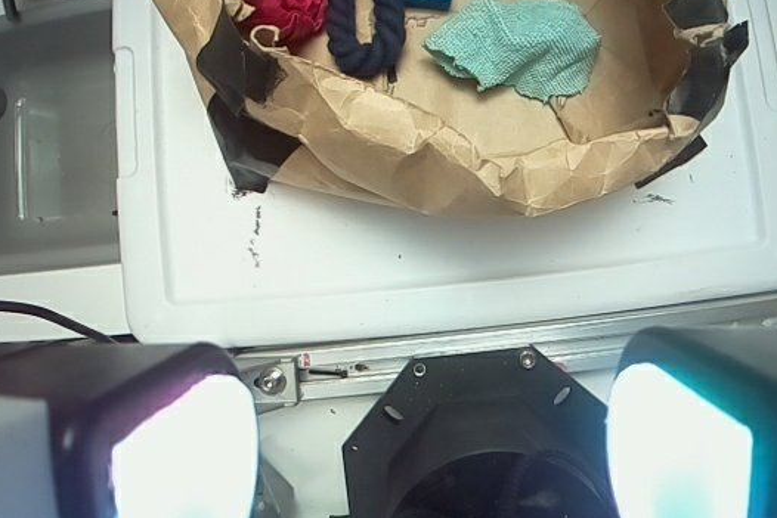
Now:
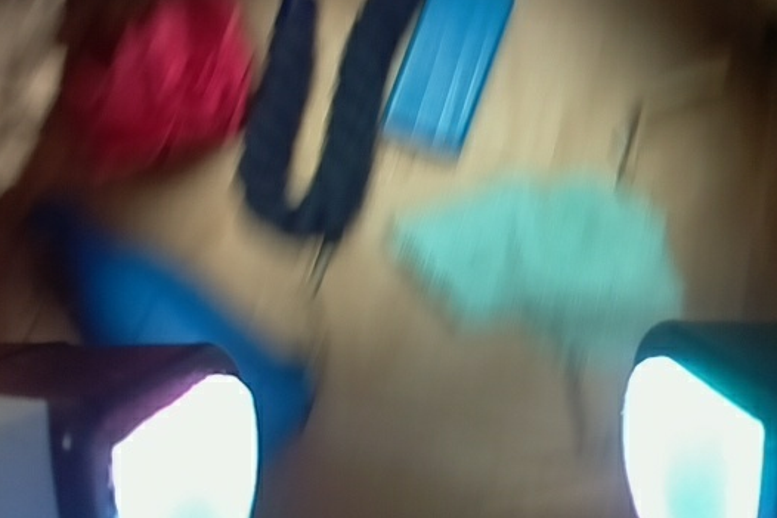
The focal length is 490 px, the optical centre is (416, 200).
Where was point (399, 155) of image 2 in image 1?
[424, 8]
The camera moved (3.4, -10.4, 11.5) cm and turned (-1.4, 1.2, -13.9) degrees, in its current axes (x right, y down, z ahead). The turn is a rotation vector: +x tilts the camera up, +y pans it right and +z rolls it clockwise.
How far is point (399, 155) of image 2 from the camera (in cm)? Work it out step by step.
Same point in image 1: (424, 8)
Lens distortion: small
Without the rotation = (424, 8) rotated by (1.4, -1.2, 13.9) degrees = (462, 1)
Disparity in y = 1 - 155 = -154 px
Pixels from centre = 1 - 200 = -199 px
Depth = (focal length * move down - pixels from centre * move ahead) / disparity = (490 * (-10.4) - (-199) * 11.5) / (-154) = (-5096 - (-2288.5)) / (-154) = -2807.5 / (-154) = 18.2 cm
